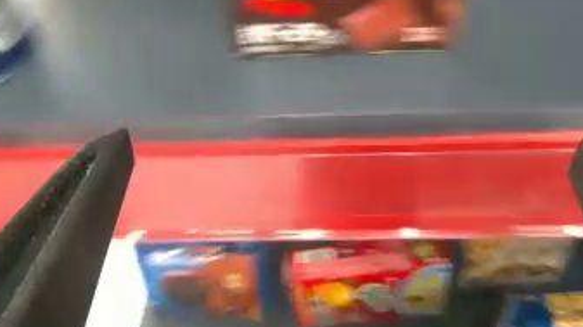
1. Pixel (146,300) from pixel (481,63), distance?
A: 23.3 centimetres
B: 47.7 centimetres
B
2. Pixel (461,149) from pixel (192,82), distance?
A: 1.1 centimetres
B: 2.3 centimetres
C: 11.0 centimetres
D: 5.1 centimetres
C
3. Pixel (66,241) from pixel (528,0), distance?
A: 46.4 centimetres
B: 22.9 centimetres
B
